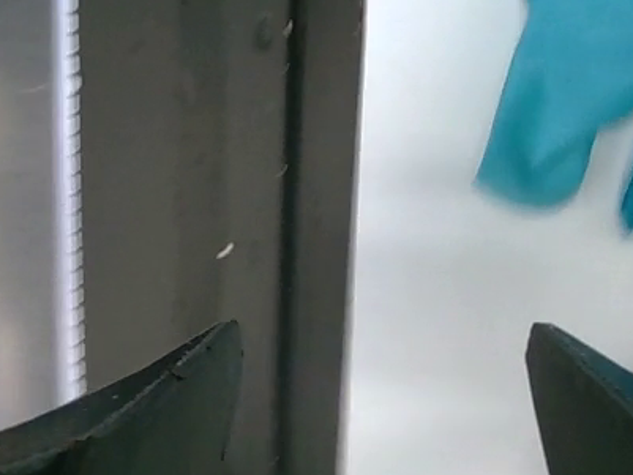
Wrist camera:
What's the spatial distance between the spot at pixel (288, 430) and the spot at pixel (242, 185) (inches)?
6.0

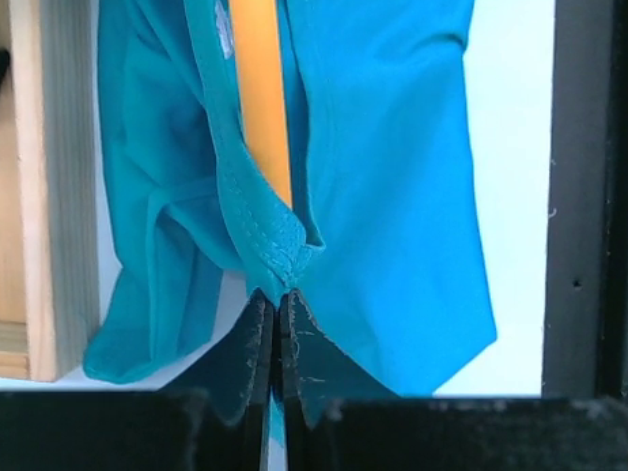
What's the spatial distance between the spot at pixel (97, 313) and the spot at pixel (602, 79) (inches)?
12.5

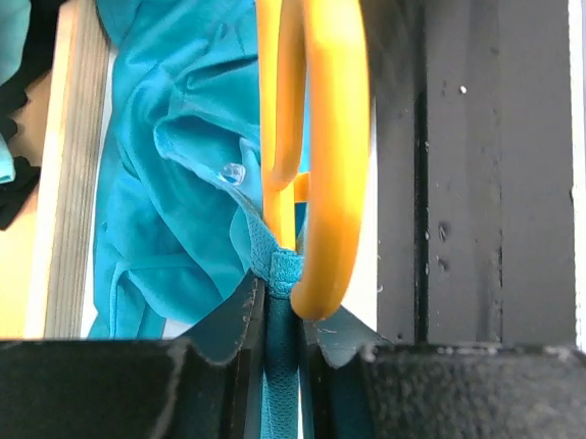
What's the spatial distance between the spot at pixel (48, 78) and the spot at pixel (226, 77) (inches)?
7.0

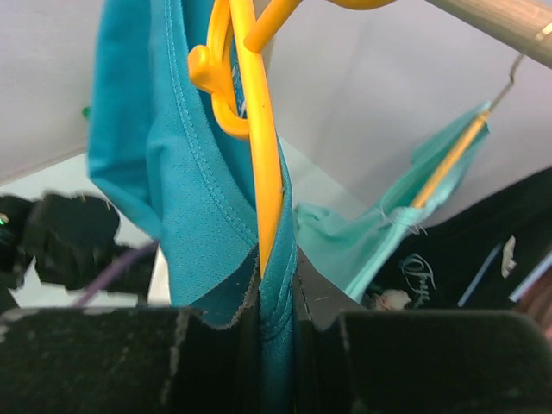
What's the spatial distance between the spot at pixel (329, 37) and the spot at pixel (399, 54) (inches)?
6.3

